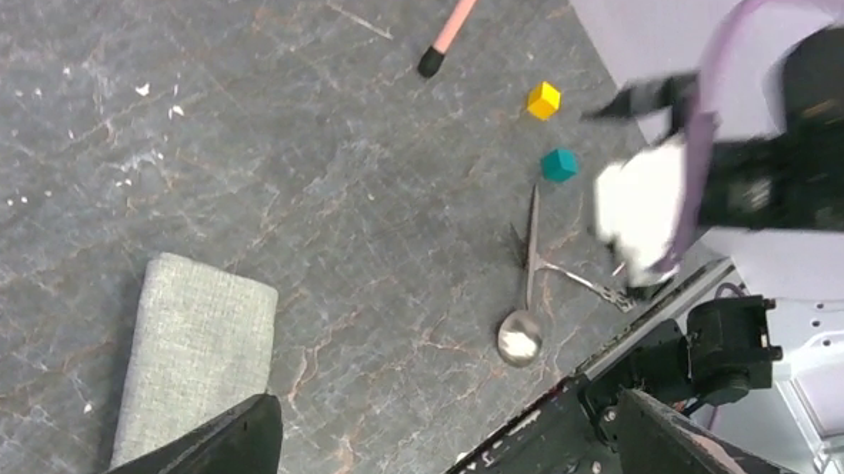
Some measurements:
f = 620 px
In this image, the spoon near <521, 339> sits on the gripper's right.
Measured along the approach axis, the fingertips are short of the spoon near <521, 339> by 0.27 m.
